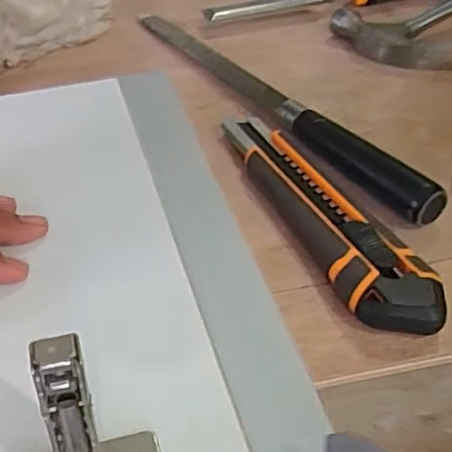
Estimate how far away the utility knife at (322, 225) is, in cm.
37.0
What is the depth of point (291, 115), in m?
0.449
